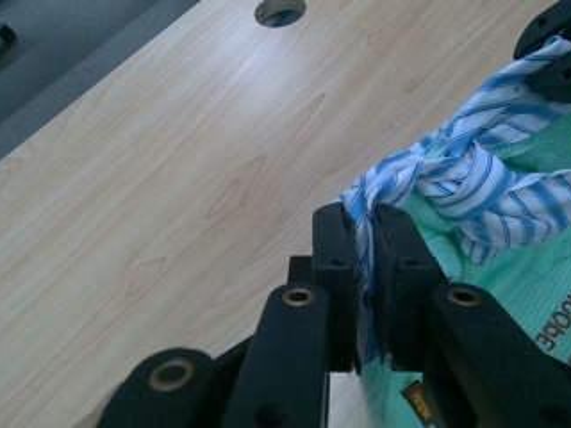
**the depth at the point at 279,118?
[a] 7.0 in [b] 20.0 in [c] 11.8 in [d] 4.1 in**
c

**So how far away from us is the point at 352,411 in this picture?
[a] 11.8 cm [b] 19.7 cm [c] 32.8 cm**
b

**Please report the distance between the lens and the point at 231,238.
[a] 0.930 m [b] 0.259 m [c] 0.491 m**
b

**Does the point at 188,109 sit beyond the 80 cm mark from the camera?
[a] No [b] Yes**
a

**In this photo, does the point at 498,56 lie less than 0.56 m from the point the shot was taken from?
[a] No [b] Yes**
b

